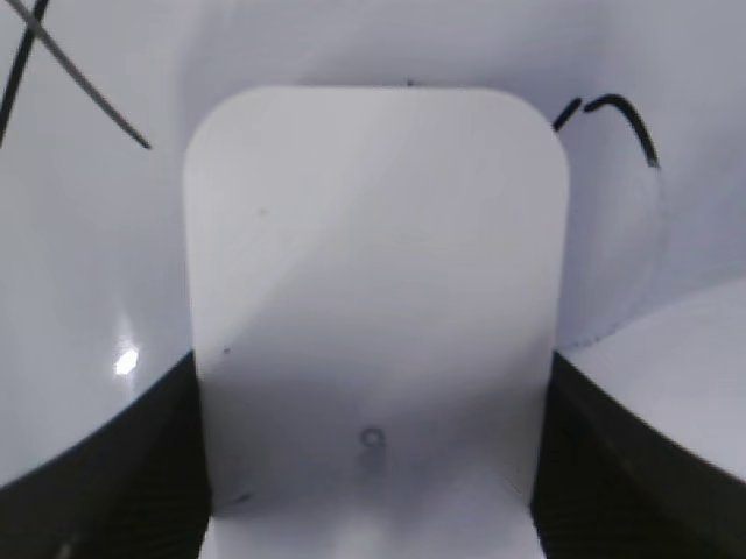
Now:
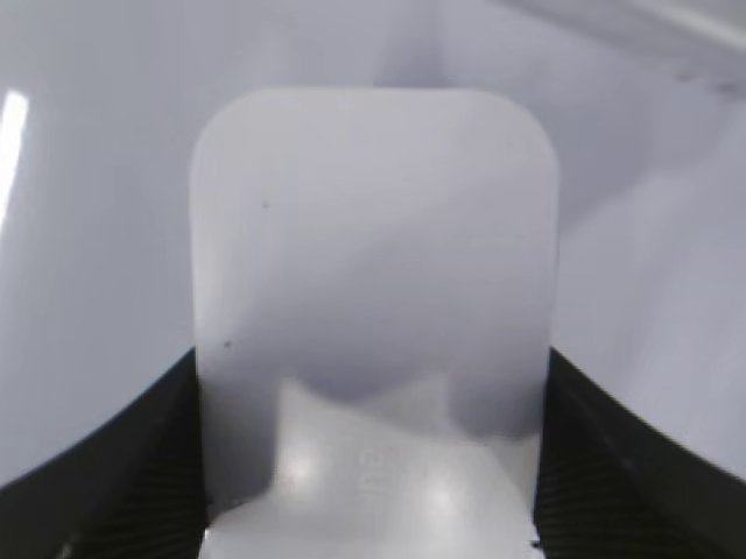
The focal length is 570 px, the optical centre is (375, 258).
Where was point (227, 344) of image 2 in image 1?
moved
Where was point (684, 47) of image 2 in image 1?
out of view
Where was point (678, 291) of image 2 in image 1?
out of view
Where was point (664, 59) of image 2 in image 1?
out of view
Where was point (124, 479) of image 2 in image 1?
on the gripper
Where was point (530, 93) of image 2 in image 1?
out of view
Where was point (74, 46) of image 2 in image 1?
out of view
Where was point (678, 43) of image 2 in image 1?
out of view
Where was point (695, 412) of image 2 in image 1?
out of view
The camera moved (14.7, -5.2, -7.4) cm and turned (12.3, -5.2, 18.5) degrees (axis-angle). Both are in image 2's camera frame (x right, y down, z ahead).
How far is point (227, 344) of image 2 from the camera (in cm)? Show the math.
In image 1: it moved, so can't triangulate
Estimated depth ≈ 9.6 cm
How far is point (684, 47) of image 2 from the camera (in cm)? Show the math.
In image 1: out of view, so can't triangulate
Estimated depth ≈ 15.9 cm
